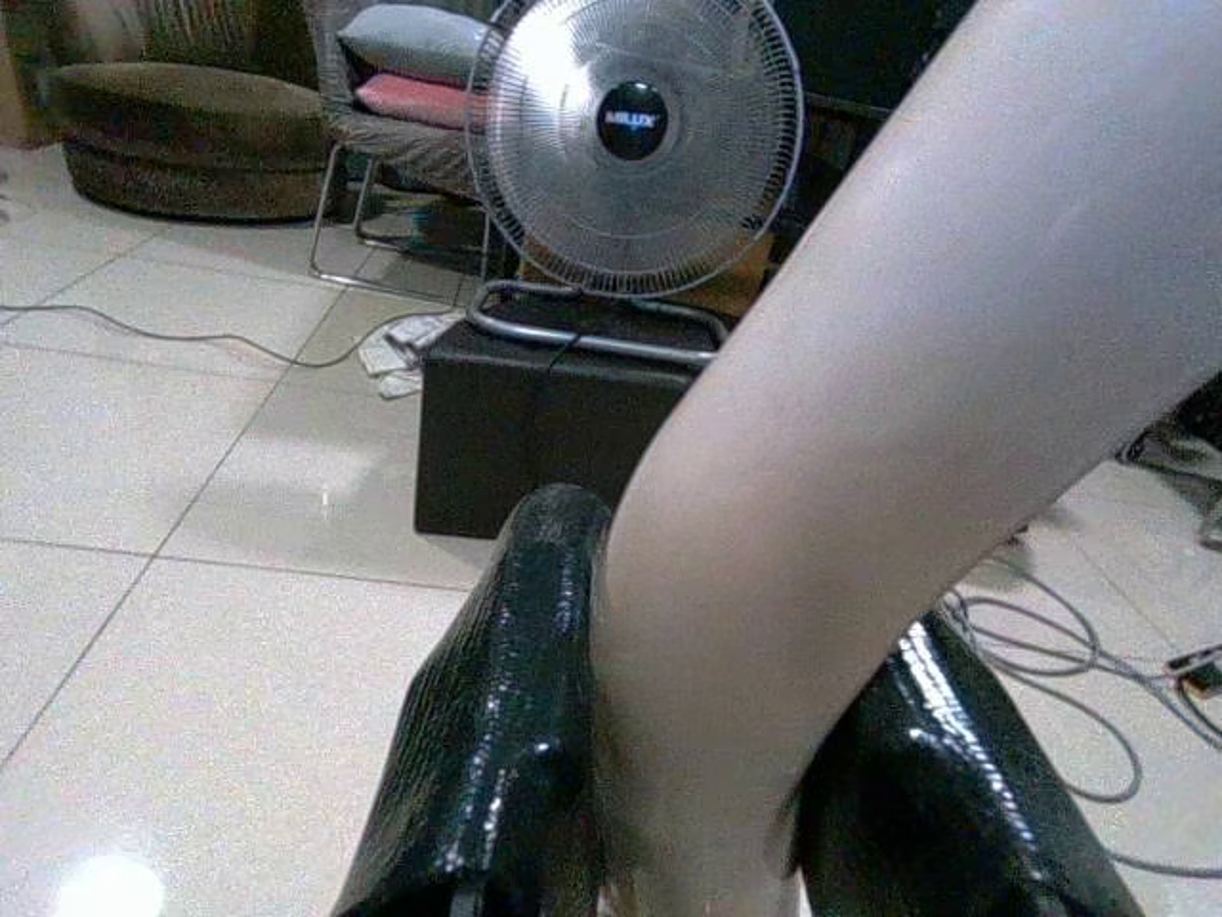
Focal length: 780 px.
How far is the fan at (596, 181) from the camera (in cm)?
100.3
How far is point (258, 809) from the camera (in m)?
0.737
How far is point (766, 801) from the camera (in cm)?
6.2
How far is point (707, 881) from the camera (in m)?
0.066
